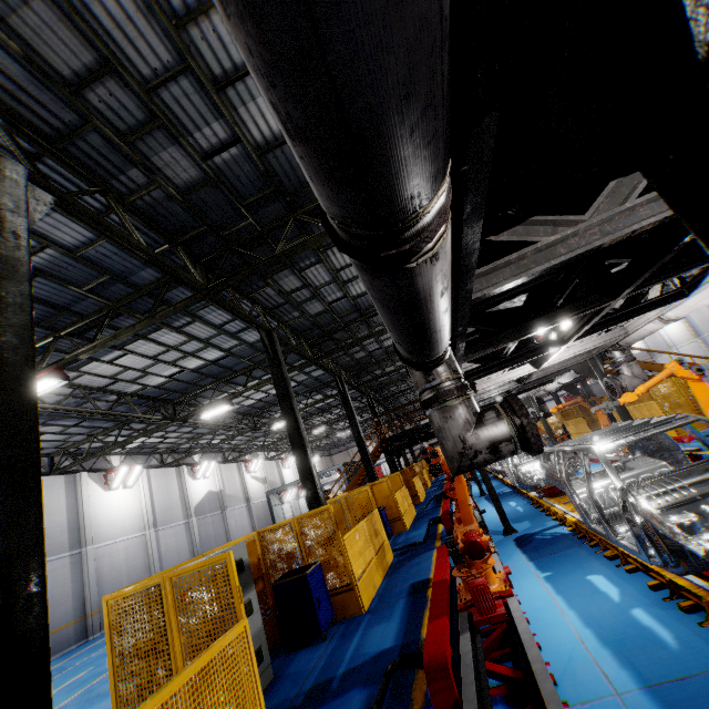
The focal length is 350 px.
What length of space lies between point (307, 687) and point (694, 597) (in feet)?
17.2

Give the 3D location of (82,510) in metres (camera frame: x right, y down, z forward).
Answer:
(-14.48, 8.29, 18.88)

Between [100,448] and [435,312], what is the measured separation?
24358 mm

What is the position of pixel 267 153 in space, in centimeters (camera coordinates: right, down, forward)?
(-179, -414, 730)

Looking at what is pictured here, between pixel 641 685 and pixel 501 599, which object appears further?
pixel 501 599

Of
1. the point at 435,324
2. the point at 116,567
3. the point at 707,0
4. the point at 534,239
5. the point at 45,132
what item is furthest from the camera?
the point at 116,567

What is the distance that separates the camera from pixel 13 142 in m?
5.25

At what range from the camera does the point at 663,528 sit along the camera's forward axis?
3.60 meters

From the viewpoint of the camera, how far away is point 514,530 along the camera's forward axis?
920 cm

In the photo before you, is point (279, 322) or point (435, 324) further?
point (279, 322)

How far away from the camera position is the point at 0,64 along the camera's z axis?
486 cm

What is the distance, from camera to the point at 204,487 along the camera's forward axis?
28625mm

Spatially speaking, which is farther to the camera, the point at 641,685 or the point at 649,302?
the point at 649,302

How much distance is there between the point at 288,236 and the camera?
986 cm

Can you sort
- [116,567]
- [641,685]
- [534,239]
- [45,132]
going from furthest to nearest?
[116,567] → [45,132] → [641,685] → [534,239]

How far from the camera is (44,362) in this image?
32.9ft

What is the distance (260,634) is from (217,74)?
9502 millimetres

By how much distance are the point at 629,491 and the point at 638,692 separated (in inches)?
76.3

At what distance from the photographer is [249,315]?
433 inches

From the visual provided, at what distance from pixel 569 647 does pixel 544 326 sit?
12.2 feet

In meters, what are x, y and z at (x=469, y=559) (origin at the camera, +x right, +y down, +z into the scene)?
(1.71, 3.06, 5.28)

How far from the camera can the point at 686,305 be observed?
612 centimetres

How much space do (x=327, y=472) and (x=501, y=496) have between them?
21.5 m
